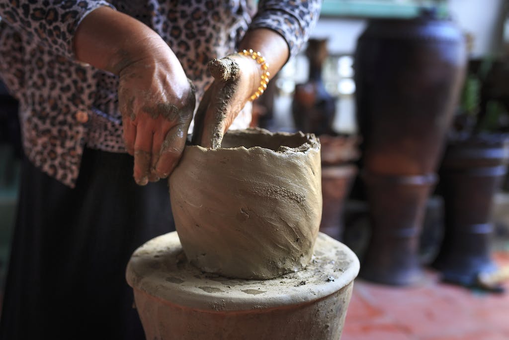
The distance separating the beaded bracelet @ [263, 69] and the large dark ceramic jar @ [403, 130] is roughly 1159 millimetres.
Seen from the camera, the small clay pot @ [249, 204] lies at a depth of 907 millimetres.
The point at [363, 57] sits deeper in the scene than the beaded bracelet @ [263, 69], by 1137 millimetres.
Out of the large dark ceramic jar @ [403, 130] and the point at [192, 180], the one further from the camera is the large dark ceramic jar @ [403, 130].
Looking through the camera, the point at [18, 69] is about 1139 millimetres away.
